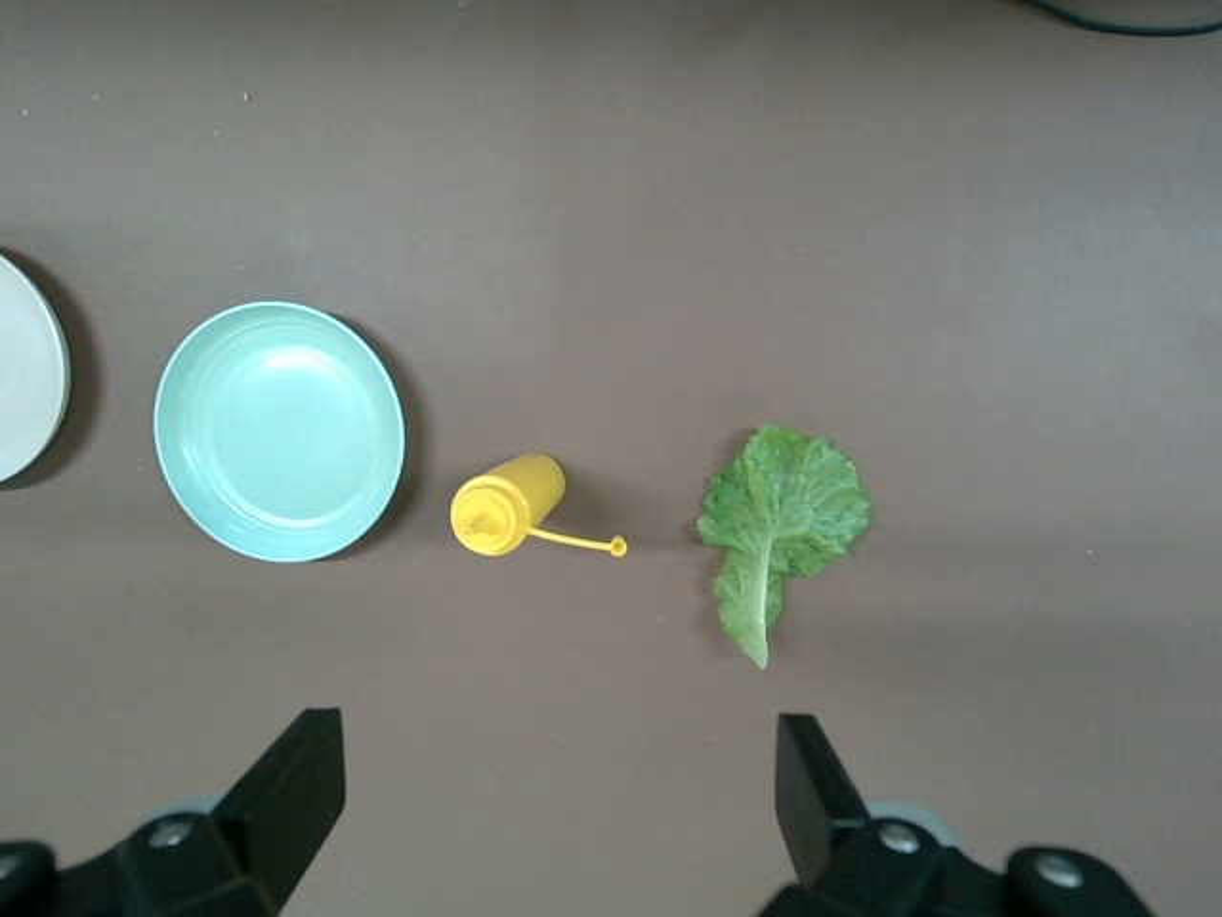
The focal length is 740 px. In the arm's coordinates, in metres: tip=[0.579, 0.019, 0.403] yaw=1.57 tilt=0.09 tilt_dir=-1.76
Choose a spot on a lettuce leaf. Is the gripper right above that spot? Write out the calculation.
Lettuce leaf: at (787, 507)
Spot straight below the gripper: (646, 487)
Gap right in the image ≈ 0.104 m
Gap up in the image ≈ -0.012 m
Image right, in the arm's axes = (cos(yaw), sin(yaw)) = (cos(1.57), sin(1.57)) = (0.001, 1.000)
Image up, in the arm's axes = (-sin(yaw), cos(yaw)) = (-1.000, 0.001)
Move = gap right · image right + gap up · image up = 0.104 · (0.001, 1.000) + (-0.012) · (-1.000, 0.001) = (0.012, 0.104) m
Target = tip + move = (0.579, 0.019) + (0.012, 0.104) = (0.591, 0.123) m
Length of the move = √(0.012² + 0.104²) = 0.105 m
Lined up (within 0.02 m)? 0.105 ≥ 0.02, so no
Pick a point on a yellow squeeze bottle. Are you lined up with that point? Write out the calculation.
Yellow squeeze bottle: at (503, 505)
Spot straight below the gripper: (646, 487)
Gap right in the image ≈ -0.075 m
Gap up in the image ≈ 0.011 m, after correcting for the viewing angle (in raw pixels, the point is below the landing spot)
Image right, in the arm's axes = (cos(yaw), sin(yaw)) = (cos(1.57), sin(1.57)) = (0.001, 1.000)
Image up, in the arm's axes = (-sin(yaw), cos(yaw)) = (-1.000, 0.001)
Move = gap right · image right + gap up · image up = -0.075 · (0.001, 1.000) + 0.011 · (-1.000, 0.001) = (-0.011, -0.075) m
Target = tip + move = (0.579, 0.019) + (-0.011, -0.075) = (0.568, -0.056) m
Length of the move = √((-0.011)² + (-0.075)²) = 0.076 m
Lined up (within 0.02 m)? 0.076 ≥ 0.02, so no
